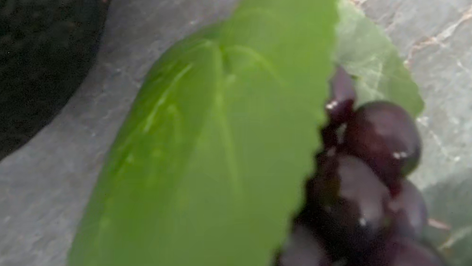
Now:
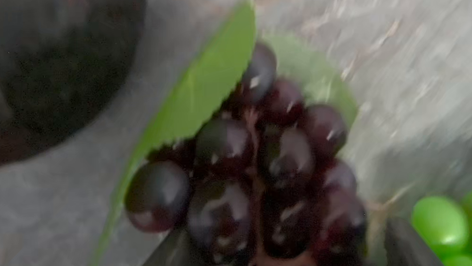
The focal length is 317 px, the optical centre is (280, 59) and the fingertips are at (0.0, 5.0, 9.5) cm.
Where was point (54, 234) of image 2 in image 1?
[6, 260]
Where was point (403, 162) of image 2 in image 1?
[466, 196]
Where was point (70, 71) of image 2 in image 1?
out of view
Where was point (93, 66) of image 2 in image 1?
[13, 65]
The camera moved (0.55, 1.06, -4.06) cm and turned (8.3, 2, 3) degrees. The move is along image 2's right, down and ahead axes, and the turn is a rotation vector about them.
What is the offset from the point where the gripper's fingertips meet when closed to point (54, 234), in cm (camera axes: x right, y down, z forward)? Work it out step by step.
Same point in image 1: (6, 260)
Lens distortion: small
Without the rotation = (6, 260) rotated by (-8.3, -2, -3) degrees = (-35, 358)
Disparity in y = 358 − 234 = 124 px
Pixels from centre = 358 − 59 = 299 px
Depth = (focal length × move down − pixels from centre × move ahead) / disparity = (317 × 1.06 − 299 × (-4.06)) / 124 = (336.02 − (-1213.94)) / 124 = 1549.96 / 124 = 12.5 cm
Right of the camera ≈ -8.9 cm
Down from the camera ≈ 6.5 cm
Offset = (right, down, depth) − fingertips = (-8.9, 6.5, 12.5) − (0.0, 5.0, 9.5) = (-8.9, 1.5, 3.0) cm
Would closing now pinch that exact spot? no
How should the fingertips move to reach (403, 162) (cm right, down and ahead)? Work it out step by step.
Same point in image 1: (466, 196)
Lens distortion: small
Without the rotation = (466, 196) rotated by (-8.3, -2, -3) degrees = (473, 240)
Disparity in y = 240 − 162 = 78 px
Pixels from centre = 240 − 59 = 181 px
Depth = (focal length × move down − pixels from centre × move ahead) / disparity = (317 × 1.06 − 181 × (-4.06)) / 78 = (336.02 − (-734.86)) / 78 = 1070.88 / 78 = 13.7 cm
Right of the camera ≈ 5.3 cm
Down from the camera ≈ 4.2 cm
Offset = (right, down, depth) − fingertips = (5.3, 4.2, 13.7) − (0.0, 5.0, 9.5) = (5.3, -0.8, 4.2) cm
Would closing now pinch that exact spot? no
